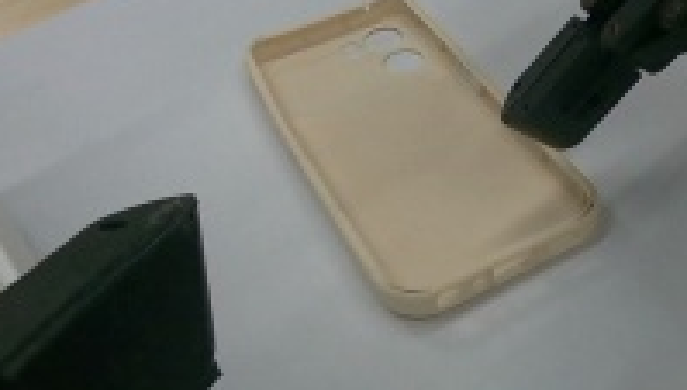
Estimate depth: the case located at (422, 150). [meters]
About 0.287 m
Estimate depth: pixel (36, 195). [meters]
About 0.309 m
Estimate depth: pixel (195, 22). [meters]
About 0.384 m
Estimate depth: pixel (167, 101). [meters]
About 0.340 m
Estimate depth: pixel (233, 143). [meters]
About 0.312 m
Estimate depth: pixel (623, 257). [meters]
About 0.236 m
